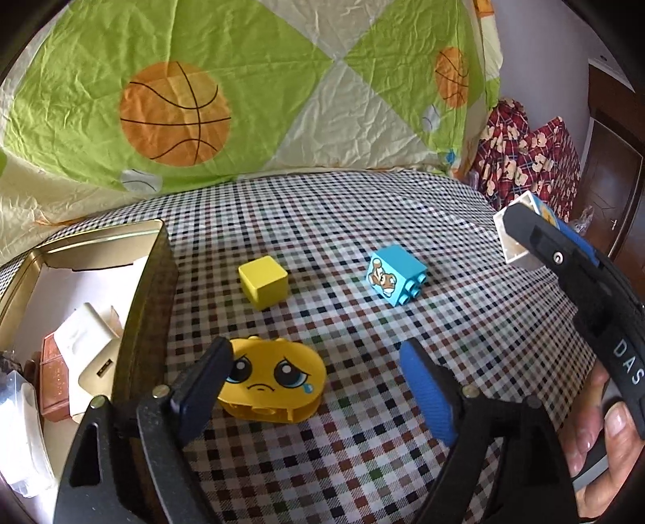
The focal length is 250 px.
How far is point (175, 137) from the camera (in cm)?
25.1
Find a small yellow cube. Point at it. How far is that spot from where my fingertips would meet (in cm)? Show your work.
Where the fingertips would meet: at (314, 339), depth ≈ 13.1 cm
Small yellow cube: at (263, 281), depth ≈ 17.3 cm
Forward = object depth − fingertip depth = 17.3 − 13.1 = 4.2 cm
Right of the fingertips ≈ -3.7 cm
Down from the fingertips ≈ -3.1 cm
Straight-line distance = √(forward² + right² + down²) = √(4.2² + (-3.7)² + (-3.1)²) = 6.4 cm
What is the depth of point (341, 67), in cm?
28.0
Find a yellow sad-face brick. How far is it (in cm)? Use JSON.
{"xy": [272, 381], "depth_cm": 10.9}
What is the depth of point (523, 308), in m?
0.205
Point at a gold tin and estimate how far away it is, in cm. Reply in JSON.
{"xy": [151, 282], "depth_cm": 13.7}
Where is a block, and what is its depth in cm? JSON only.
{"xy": [513, 248], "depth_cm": 10.1}
